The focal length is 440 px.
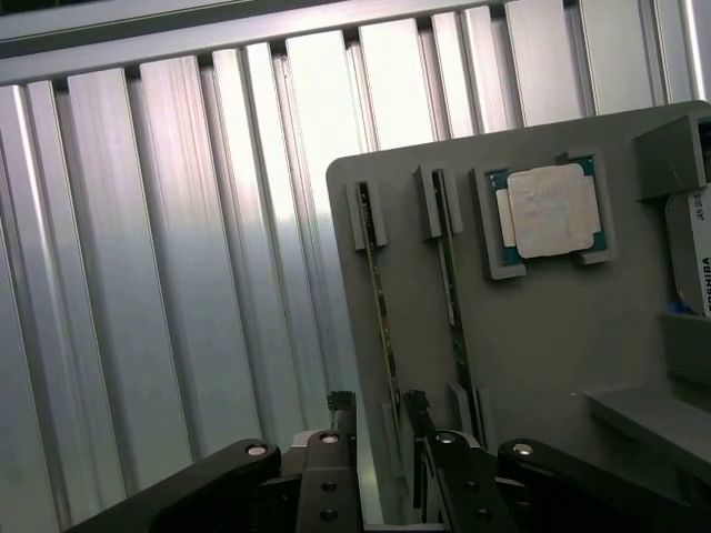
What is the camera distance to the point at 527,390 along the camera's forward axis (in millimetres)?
226

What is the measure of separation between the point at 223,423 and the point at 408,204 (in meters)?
0.15

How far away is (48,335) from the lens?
23.6cm

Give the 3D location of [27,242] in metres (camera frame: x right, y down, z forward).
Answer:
(-0.178, -0.016, 0.235)

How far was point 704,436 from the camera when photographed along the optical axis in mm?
167

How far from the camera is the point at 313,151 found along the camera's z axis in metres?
0.23

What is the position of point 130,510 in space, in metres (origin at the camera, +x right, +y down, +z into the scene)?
(-0.040, 0.042, 0.077)

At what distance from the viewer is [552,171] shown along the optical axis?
212 millimetres

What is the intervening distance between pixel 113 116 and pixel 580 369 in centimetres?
28.3

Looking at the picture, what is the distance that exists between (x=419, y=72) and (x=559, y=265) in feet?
0.41

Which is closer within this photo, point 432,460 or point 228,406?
point 432,460

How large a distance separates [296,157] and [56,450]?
0.21m

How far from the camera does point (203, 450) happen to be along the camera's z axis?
0.23m

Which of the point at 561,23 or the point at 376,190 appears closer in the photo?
the point at 376,190

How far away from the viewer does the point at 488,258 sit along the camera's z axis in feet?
0.71

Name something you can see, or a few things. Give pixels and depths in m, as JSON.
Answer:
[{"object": "grey holder", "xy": [533, 355], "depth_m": 0.226}, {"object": "hard drive", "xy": [694, 250], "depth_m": 0.203}, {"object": "ribbed metal tabletop", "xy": [168, 279], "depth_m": 0.235}, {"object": "square silver CPU", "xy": [547, 212], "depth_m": 0.213}]

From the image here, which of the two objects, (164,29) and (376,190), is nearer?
(376,190)

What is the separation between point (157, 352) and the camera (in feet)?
0.77
